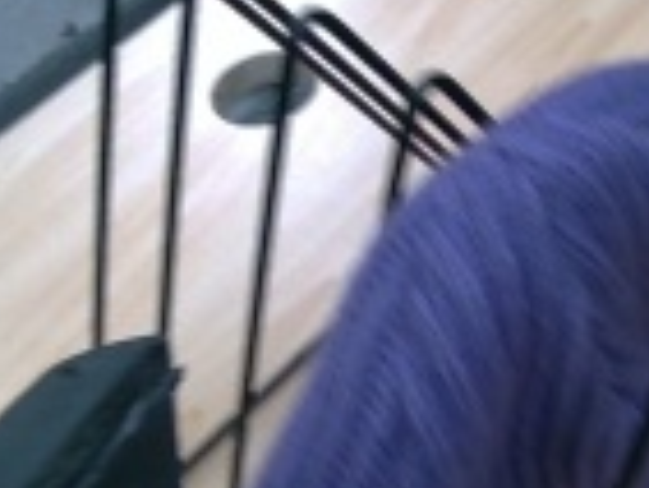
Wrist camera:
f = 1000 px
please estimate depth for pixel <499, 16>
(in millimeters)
464 mm, roughly.

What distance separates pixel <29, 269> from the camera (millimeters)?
Depth: 421 mm.

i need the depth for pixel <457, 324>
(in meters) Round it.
Estimated at 0.15 m.

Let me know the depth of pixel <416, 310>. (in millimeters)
The depth is 153 mm.

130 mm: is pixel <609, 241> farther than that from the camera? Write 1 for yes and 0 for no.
1

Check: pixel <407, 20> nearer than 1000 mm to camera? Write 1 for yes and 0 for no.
1

